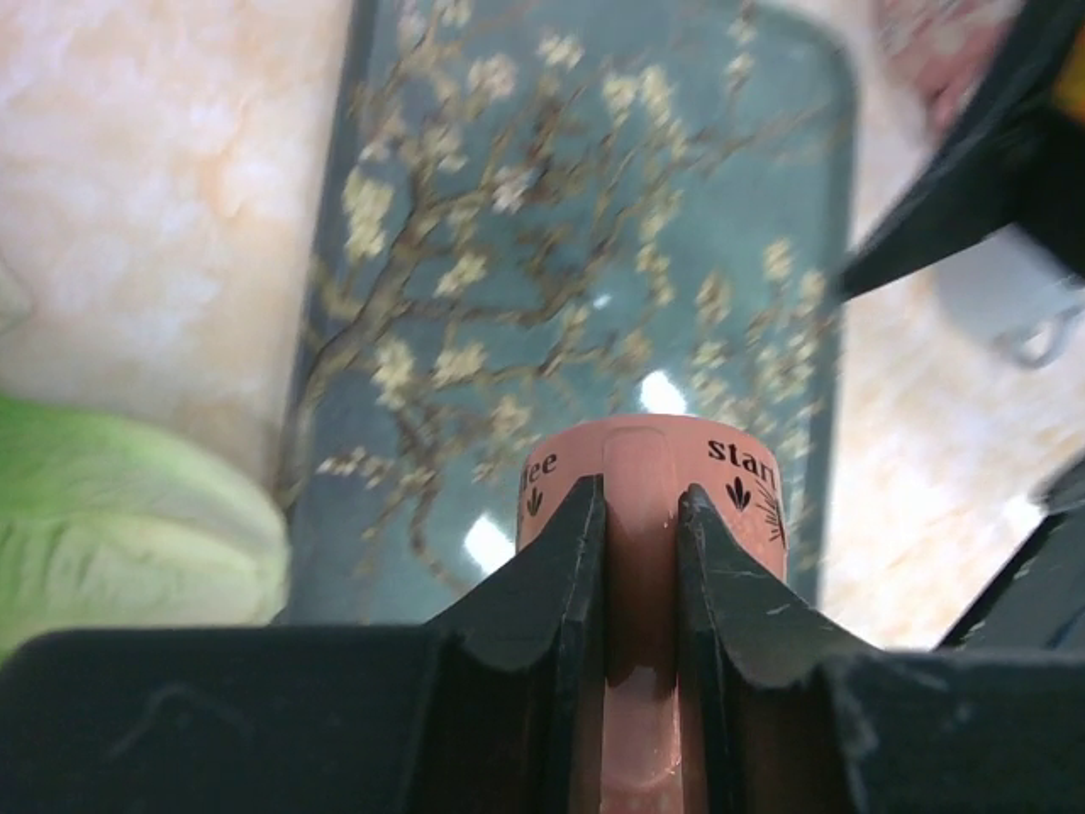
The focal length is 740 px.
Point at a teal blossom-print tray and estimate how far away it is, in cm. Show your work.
Location: (584, 219)
Edges: (310, 298), (834, 330)
Span in pixels = √((834 − 310)² + (330 − 298)²) = 525 px
Physical span ≈ 31.0 cm
Depth = focal length × physical span ÷ span in pixels = 740 × 31.0 ÷ 525 = 43.7 cm
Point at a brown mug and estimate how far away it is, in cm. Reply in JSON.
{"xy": [655, 453], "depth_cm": 13.9}
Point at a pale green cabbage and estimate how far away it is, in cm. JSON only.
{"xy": [85, 526], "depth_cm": 25.7}
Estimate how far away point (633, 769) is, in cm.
12.8
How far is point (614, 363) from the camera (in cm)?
41.7
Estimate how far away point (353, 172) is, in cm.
37.4
